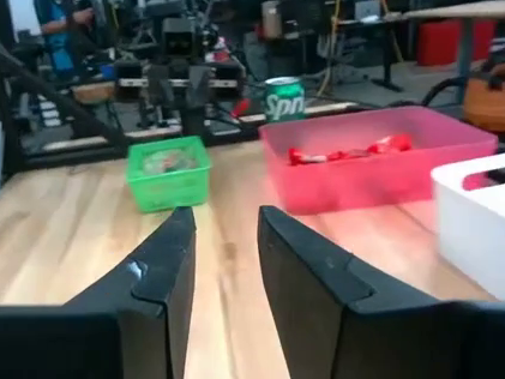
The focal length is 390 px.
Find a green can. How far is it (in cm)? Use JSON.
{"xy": [284, 95], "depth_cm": 62.4}
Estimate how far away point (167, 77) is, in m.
0.555
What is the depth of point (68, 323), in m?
0.034
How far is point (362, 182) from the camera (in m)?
0.453
